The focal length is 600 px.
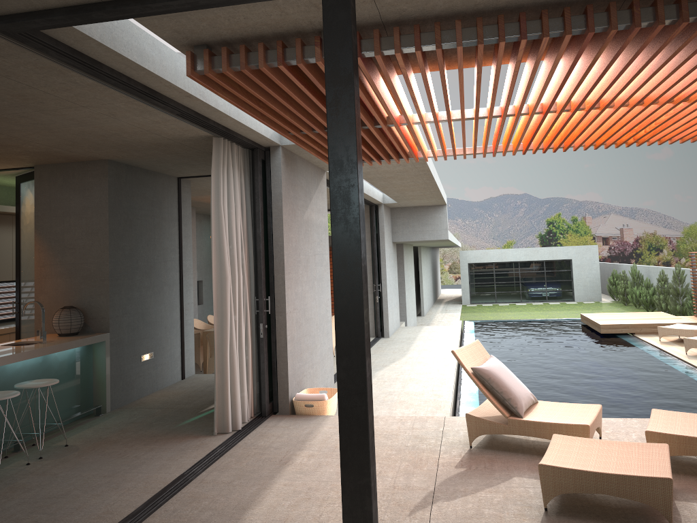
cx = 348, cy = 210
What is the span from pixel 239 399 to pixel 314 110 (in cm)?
312

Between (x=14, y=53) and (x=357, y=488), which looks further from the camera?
(x=14, y=53)

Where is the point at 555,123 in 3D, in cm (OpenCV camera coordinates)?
(182, -77, 529)

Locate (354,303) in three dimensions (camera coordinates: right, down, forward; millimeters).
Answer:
(23, 374, 2436)

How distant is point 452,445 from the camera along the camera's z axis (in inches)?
207

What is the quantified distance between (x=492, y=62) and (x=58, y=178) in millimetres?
5622

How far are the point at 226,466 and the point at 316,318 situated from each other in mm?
3059

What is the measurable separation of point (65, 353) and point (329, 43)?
5.45 metres

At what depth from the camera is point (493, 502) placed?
159 inches

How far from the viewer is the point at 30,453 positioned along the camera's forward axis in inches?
217

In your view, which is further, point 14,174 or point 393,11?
point 14,174

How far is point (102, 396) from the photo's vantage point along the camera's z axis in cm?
691

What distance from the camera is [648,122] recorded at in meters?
5.50

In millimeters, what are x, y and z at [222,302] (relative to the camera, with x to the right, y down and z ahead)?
(-1249, 912, 5983)

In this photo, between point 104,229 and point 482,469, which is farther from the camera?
point 104,229

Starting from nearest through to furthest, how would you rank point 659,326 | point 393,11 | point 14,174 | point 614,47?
point 393,11 < point 614,47 < point 14,174 < point 659,326

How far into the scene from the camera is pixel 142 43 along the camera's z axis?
154 inches

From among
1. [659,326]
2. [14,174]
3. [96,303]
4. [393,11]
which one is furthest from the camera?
[659,326]

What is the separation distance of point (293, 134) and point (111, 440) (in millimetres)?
3421

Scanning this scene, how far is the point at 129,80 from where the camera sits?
13.5ft

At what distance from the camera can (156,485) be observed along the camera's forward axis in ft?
14.9

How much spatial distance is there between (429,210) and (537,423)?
11282mm

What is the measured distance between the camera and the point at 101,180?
7191mm
